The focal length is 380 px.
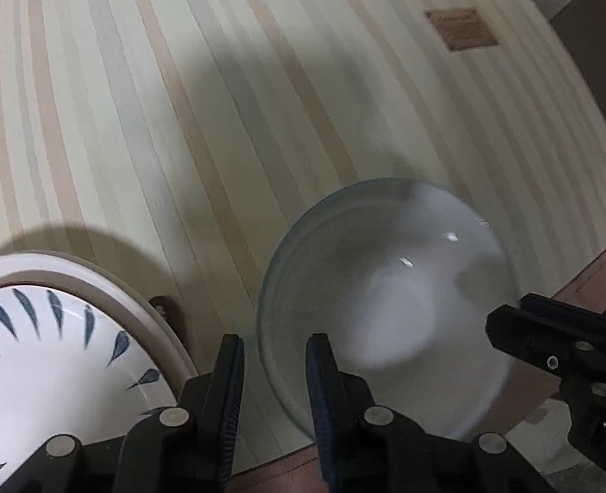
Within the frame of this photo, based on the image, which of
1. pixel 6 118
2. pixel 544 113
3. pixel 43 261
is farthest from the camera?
pixel 544 113

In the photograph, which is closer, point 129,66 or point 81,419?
point 81,419

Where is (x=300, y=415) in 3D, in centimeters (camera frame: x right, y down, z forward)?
(0.0, 6.2, 13.0)

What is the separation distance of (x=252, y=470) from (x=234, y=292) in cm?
12.1

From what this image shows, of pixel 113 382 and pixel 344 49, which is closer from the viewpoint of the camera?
pixel 113 382

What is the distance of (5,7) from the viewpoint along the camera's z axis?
0.713 ft

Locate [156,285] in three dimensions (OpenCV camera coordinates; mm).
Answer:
(-91, 24, 221)

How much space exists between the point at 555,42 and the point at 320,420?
18.99 inches

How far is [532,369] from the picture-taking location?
260 mm

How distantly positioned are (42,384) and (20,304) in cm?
5.4

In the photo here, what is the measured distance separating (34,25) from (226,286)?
0.283 metres

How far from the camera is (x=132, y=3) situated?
0.241 m

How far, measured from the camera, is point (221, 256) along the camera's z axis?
0.758ft

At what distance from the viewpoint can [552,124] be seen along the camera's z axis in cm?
30.3

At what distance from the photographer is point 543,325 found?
0.410ft

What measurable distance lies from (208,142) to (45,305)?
0.476 ft

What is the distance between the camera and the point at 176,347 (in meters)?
0.185

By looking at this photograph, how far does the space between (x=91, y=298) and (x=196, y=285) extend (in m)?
0.068

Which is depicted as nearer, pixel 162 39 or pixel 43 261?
pixel 43 261

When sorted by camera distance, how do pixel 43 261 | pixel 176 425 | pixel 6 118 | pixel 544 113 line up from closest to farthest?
pixel 176 425 → pixel 43 261 → pixel 6 118 → pixel 544 113

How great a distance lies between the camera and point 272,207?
0.241 metres

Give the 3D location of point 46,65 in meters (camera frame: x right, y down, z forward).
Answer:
(-0.198, -0.145, 0.221)

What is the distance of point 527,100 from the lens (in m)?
0.300
